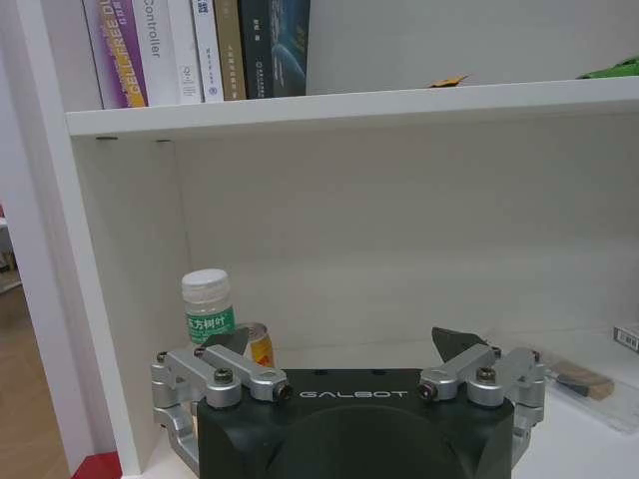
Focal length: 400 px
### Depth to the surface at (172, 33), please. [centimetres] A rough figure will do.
Approx. 34 centimetres.

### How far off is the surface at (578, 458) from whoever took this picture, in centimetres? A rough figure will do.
Approx. 37 centimetres.

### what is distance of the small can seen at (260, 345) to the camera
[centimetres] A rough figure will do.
Approx. 46 centimetres.

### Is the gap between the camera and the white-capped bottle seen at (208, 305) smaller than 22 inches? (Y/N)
Y.

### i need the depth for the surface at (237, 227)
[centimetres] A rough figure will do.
Approx. 57 centimetres.

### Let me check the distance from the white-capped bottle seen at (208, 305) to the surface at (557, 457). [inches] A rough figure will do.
Approx. 14 inches.

